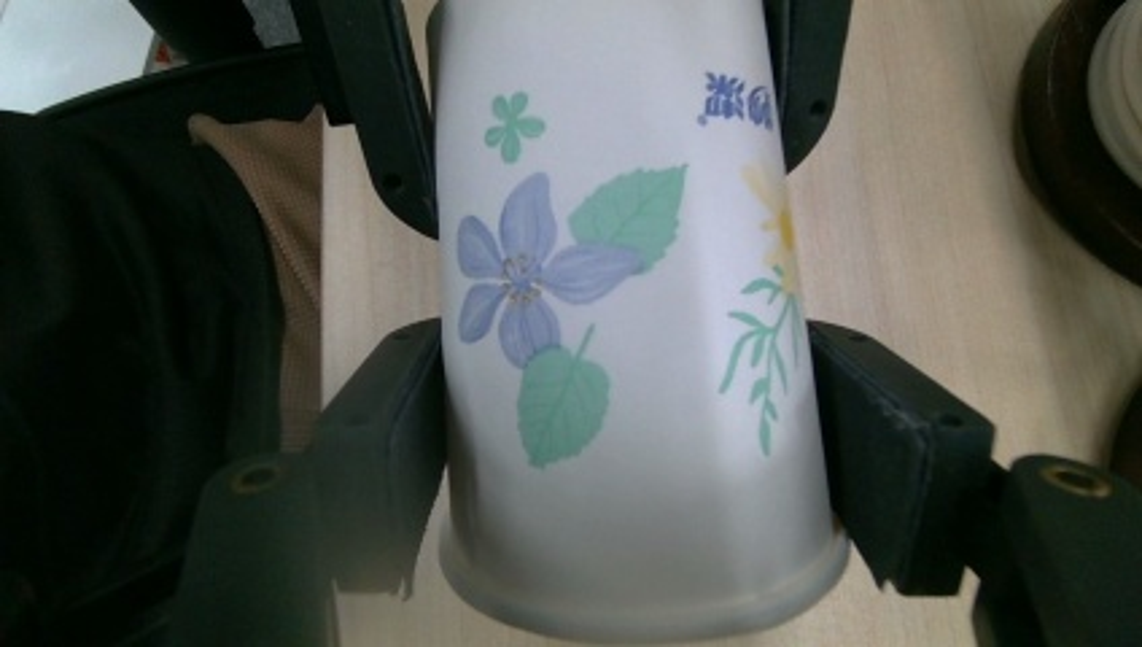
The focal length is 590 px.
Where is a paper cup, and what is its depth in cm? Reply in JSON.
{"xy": [639, 529], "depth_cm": 5.9}
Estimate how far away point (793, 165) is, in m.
0.099
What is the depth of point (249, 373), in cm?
23.8
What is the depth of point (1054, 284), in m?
0.147
